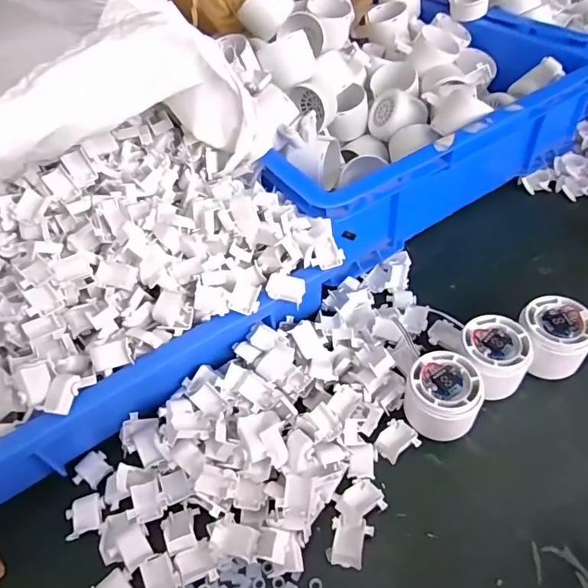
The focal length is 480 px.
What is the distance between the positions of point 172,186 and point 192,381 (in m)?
0.190

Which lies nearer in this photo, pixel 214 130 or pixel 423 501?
pixel 423 501

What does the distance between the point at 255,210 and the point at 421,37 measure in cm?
36.7

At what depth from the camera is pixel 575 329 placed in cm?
40.0

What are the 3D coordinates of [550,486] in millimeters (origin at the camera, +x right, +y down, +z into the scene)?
(198, 148, 368)

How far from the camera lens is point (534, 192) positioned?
0.593 metres

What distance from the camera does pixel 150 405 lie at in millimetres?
412

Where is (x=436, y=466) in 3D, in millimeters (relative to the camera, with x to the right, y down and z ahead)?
(114, 138, 383)

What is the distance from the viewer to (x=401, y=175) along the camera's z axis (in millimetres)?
460

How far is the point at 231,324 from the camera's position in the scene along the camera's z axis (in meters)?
0.391

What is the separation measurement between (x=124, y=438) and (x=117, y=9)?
13.25 inches

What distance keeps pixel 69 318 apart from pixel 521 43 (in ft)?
2.065

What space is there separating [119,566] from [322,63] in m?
0.517

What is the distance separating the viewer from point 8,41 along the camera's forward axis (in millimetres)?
419

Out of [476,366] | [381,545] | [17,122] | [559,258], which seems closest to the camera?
[17,122]

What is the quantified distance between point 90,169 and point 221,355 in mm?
207

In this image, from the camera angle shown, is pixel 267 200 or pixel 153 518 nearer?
pixel 153 518

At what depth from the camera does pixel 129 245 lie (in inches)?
15.73

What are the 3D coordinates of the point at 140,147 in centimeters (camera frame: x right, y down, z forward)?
(-14.6, -14.0, 45.6)

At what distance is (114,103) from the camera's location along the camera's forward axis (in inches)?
13.02

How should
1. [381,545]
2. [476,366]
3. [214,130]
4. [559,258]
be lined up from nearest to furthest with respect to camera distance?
[381,545] → [476,366] → [214,130] → [559,258]

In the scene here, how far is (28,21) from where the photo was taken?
0.436 m

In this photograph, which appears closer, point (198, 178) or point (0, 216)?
point (0, 216)
